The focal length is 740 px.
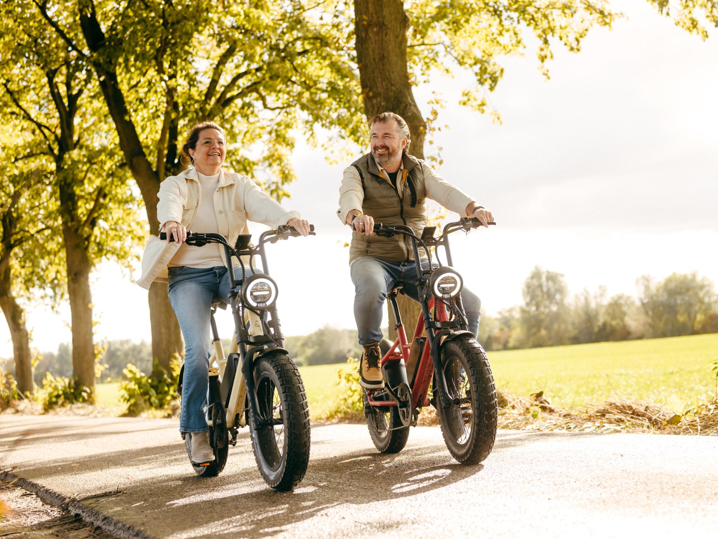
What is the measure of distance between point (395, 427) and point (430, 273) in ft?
3.62

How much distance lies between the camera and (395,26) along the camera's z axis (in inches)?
344

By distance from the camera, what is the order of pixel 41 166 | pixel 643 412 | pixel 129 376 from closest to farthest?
pixel 41 166, pixel 643 412, pixel 129 376

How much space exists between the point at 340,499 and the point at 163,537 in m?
0.90

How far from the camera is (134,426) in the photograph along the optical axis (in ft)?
33.2

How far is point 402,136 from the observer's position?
16.9ft

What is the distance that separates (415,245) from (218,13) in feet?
33.4

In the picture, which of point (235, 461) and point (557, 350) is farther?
point (557, 350)

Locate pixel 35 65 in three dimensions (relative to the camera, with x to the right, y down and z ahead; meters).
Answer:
(-6.95, -4.37, 15.99)

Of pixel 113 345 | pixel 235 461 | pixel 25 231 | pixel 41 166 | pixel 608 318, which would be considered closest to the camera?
pixel 41 166

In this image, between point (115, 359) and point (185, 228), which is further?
point (115, 359)

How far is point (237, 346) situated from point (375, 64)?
505 cm

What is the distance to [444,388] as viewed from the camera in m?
4.36

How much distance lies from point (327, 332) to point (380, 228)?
59.9 metres

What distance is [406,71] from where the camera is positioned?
8802mm

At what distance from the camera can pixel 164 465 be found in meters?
5.45

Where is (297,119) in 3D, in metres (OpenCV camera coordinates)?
(-1.42, -3.45, 17.13)

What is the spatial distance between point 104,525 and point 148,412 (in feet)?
34.4

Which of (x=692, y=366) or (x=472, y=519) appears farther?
(x=692, y=366)

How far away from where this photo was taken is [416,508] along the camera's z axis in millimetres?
3305

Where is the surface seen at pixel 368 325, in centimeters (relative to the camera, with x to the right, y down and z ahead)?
(6, 37, 496)

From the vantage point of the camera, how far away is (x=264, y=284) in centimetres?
422

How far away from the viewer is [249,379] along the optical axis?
414 centimetres
